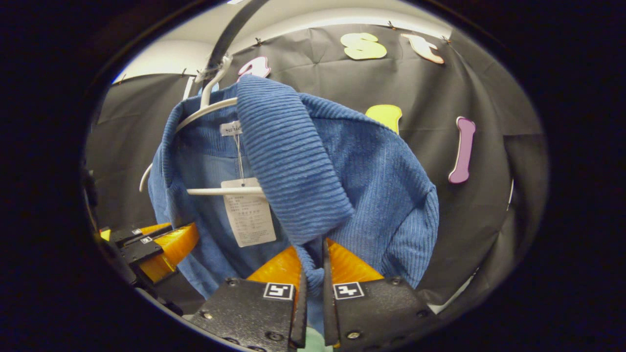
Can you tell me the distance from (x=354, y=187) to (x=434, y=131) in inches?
20.47

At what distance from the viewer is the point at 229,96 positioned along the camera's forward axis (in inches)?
5.05

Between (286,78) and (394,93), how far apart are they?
17.77 inches

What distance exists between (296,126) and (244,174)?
0.09 meters

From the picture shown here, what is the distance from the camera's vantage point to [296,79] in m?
0.53

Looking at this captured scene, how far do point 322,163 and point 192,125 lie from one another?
16.4cm

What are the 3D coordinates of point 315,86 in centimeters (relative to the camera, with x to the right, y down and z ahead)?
(0.4, -41.8, 51.3)

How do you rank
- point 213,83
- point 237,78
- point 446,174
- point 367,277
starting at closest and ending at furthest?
point 367,277
point 213,83
point 446,174
point 237,78

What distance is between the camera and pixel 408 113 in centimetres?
42.3

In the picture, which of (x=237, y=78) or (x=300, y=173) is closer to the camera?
(x=300, y=173)

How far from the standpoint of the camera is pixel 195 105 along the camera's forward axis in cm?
12.1

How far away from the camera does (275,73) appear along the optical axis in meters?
0.55

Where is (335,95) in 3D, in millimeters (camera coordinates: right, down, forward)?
(78, -356, 496)

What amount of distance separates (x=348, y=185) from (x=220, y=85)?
0.98 metres

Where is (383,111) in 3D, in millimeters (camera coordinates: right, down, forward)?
(234, -260, 441)

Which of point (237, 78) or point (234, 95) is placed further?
point (237, 78)

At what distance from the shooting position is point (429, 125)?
0.40 meters

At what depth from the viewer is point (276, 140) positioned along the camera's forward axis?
0.306 ft

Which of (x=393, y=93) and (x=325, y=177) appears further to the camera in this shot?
(x=393, y=93)

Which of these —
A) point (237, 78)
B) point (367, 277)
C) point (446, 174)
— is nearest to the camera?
point (367, 277)

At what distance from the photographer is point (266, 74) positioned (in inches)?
21.74

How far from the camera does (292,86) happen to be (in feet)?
1.76

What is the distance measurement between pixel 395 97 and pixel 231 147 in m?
0.56
